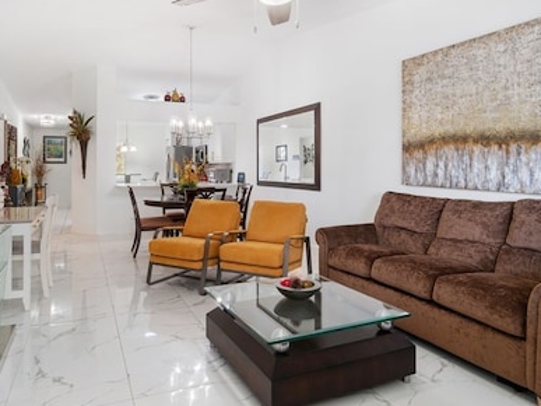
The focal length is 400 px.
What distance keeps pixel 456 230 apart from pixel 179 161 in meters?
5.94

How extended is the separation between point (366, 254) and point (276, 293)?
0.98 m

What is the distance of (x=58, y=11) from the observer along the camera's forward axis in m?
4.22

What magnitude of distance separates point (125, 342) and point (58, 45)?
182 inches

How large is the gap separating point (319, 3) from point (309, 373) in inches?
153

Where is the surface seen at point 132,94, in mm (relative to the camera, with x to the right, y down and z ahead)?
(-3284, -2566, 9116)

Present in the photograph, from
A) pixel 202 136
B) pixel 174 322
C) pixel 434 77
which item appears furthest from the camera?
pixel 202 136

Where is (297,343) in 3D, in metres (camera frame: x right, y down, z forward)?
(0.13, 0.74, 2.25)

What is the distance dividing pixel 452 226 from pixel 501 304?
1113 millimetres

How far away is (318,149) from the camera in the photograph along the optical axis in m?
5.44

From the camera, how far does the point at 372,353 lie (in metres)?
2.29

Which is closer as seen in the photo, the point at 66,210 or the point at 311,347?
the point at 311,347

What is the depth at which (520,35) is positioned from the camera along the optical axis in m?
3.20

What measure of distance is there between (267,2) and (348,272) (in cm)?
226

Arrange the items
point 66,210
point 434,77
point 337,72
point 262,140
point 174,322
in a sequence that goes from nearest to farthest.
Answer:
point 174,322, point 434,77, point 337,72, point 262,140, point 66,210

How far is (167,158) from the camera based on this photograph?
8.22 m

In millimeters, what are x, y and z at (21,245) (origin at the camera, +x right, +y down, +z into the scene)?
(-2478, 421, 3860)

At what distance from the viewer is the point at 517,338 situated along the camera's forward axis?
2345 mm

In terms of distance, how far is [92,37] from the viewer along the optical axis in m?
5.15

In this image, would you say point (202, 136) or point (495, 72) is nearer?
point (495, 72)

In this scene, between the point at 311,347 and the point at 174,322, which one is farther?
the point at 174,322

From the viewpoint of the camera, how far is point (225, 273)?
184 inches

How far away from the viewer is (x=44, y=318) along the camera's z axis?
319 cm
